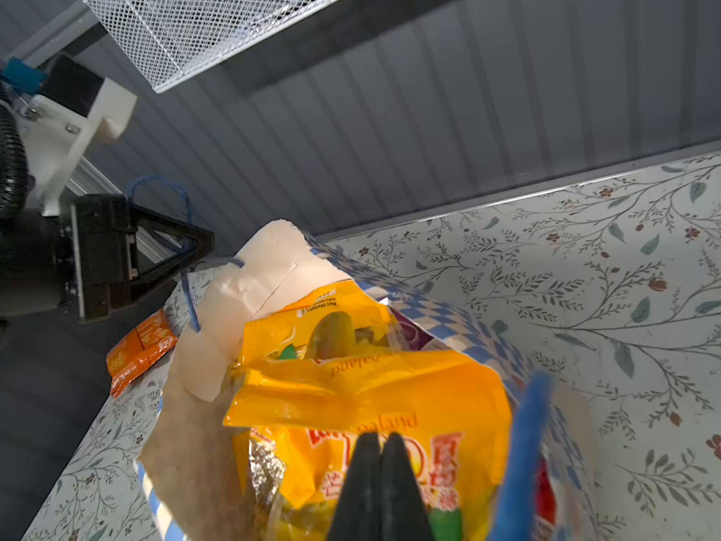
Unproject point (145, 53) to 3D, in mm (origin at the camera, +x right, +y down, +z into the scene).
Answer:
(-237, -227, 428)

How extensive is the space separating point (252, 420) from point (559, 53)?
49.4cm

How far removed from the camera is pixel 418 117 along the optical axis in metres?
0.555

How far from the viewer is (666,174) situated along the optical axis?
463 millimetres

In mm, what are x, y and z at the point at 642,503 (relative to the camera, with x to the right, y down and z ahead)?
(224, 171, 315)

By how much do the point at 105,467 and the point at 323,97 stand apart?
0.634 meters

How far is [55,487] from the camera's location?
0.696 metres

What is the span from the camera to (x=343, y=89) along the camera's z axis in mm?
548

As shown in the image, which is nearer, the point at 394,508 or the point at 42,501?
the point at 394,508

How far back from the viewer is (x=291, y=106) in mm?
588

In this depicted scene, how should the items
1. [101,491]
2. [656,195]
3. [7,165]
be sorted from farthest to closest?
[101,491] → [656,195] → [7,165]

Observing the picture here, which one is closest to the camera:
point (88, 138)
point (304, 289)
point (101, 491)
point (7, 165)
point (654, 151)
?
point (7, 165)

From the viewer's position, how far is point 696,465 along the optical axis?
1.016 ft

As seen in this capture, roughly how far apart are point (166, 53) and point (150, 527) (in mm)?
548

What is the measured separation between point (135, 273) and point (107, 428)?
0.597 meters

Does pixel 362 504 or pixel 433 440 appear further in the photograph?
pixel 433 440

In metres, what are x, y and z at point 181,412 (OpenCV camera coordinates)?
(-0.139, 0.102, 0.325)

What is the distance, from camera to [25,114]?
0.755ft

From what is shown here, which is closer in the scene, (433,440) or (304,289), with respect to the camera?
(433,440)

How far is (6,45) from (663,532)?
3.287ft

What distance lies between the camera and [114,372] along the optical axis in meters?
0.755

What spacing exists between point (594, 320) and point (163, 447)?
412 millimetres

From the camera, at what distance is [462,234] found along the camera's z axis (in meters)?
0.581
